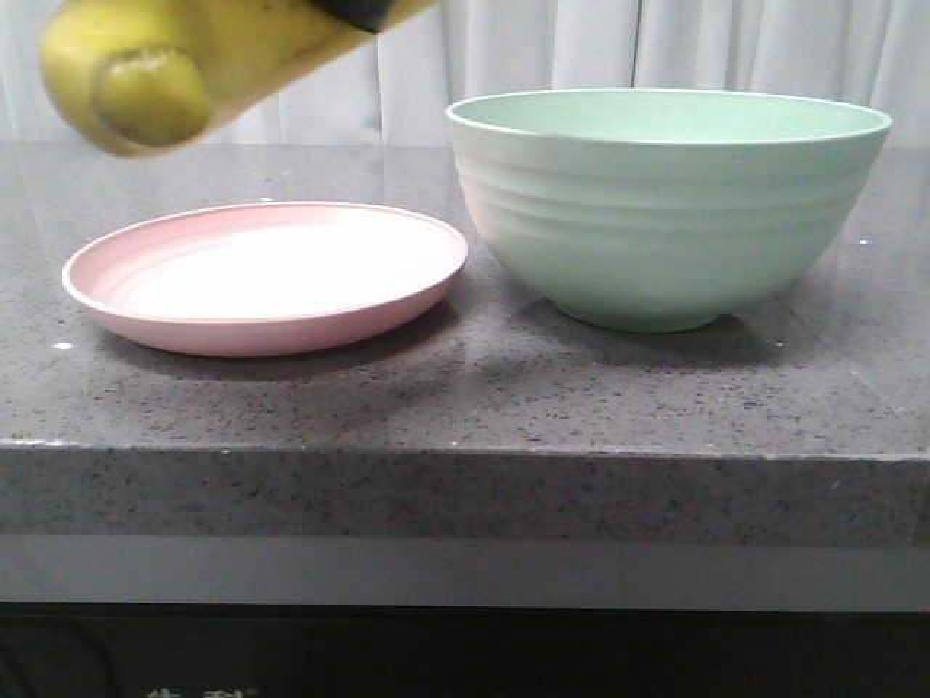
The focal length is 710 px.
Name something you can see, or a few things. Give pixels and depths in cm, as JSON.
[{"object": "pale grey-green curtain", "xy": [874, 54], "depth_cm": 81.7}, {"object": "green ribbed bowl", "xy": [628, 208], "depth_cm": 26.7}, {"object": "pink plate", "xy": [170, 281], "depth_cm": 40.0}]
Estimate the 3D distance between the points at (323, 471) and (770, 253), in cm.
19.1
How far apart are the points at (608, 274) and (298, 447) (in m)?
0.14
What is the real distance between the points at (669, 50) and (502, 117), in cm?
48.0
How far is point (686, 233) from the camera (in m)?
0.27
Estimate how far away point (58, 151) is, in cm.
85.0
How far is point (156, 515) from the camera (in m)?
0.26
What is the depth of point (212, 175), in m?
0.86
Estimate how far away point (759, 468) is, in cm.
25.0
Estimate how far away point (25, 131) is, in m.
0.85
